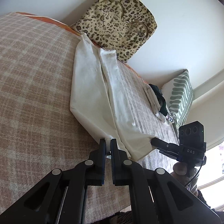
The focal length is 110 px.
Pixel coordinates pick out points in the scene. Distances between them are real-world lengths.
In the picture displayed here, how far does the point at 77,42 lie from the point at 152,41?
532 millimetres

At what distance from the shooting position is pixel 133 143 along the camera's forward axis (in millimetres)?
229

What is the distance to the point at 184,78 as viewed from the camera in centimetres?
81.6

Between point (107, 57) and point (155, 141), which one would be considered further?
point (107, 57)

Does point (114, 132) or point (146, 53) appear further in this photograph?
point (146, 53)

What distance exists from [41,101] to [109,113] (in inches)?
5.66

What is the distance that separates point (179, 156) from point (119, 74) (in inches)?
13.21

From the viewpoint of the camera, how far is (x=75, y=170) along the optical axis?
66 millimetres

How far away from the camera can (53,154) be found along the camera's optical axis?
4.64 inches

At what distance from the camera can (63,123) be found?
0.153 m

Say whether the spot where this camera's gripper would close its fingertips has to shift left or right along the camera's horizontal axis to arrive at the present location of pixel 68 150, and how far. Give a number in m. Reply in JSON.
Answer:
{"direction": "left", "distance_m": 0.058}

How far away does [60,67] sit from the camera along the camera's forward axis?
201 mm

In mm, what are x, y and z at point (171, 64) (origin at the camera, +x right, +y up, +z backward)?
(526, 417, -764)

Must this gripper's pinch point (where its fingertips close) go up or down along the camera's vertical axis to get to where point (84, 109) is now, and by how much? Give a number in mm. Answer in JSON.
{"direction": "up", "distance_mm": 43}

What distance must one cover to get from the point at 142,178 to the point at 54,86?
0.634 ft

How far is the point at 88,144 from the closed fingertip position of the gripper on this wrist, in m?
0.054

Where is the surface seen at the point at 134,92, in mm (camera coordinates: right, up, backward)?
(93, 83, -432)

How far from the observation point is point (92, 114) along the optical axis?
0.205 metres

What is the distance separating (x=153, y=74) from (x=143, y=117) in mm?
637

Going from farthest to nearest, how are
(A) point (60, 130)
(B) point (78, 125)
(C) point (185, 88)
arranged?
(C) point (185, 88) > (B) point (78, 125) > (A) point (60, 130)

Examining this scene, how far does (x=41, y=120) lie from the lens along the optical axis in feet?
0.418

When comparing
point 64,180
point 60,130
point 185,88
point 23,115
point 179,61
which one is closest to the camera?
point 64,180

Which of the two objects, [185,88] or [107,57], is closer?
[107,57]

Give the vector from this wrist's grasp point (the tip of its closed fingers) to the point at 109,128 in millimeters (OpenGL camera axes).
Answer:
(0, 3, -89)

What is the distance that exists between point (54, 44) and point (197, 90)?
1617mm

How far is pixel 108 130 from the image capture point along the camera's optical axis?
213 mm

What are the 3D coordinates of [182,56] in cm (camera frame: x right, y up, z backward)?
(61.8, 48.9, -68.2)
